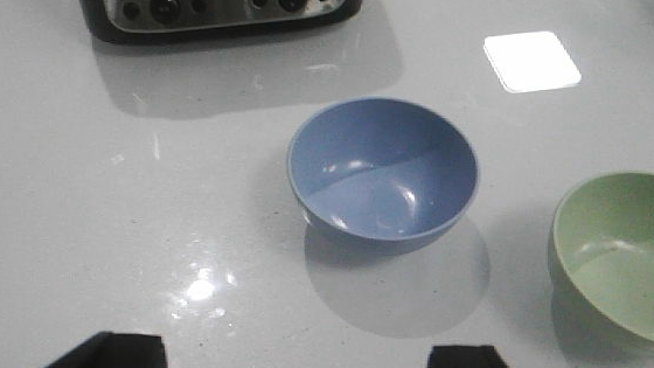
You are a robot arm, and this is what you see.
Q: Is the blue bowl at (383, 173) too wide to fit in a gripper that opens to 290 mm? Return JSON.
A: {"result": false}
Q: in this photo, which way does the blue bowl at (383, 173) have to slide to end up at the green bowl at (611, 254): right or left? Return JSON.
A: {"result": "right"}
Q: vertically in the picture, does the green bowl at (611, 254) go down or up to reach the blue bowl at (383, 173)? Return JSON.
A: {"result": "up"}
